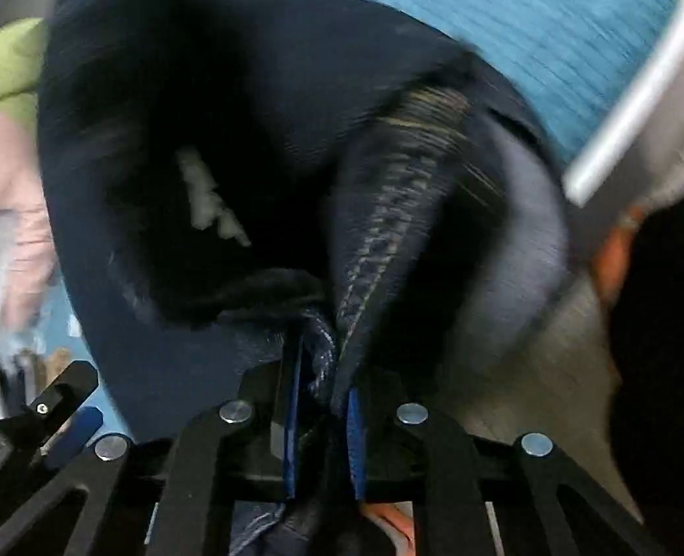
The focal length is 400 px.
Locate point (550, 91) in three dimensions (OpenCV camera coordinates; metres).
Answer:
(0.106, -0.089, 0.166)

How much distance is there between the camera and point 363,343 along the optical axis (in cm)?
9.2

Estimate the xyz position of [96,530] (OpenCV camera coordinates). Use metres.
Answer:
(-0.035, 0.039, 0.043)

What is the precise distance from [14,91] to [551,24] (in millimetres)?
872

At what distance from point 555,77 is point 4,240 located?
35.85 inches

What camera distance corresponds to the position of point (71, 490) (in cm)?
5.1

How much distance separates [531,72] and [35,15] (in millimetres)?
1217

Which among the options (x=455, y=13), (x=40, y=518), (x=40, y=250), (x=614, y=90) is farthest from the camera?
(x=40, y=250)

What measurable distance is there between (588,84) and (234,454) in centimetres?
20.4

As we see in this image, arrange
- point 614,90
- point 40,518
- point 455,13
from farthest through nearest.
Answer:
point 455,13 > point 614,90 > point 40,518

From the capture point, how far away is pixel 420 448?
0.07 metres

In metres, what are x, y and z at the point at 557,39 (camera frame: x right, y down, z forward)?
(0.115, -0.118, 0.161)

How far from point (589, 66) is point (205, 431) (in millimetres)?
213

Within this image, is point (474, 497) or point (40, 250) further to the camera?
point (40, 250)

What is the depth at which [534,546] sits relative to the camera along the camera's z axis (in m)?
0.05

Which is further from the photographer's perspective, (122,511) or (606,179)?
(606,179)

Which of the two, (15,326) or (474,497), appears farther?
(15,326)

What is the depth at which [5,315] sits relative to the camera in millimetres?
678

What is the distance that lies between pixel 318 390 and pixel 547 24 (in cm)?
20.9

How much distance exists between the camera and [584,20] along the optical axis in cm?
15.0

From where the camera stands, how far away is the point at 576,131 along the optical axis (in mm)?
159

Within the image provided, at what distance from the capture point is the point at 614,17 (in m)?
0.14

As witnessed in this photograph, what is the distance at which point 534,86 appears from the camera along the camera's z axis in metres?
0.17
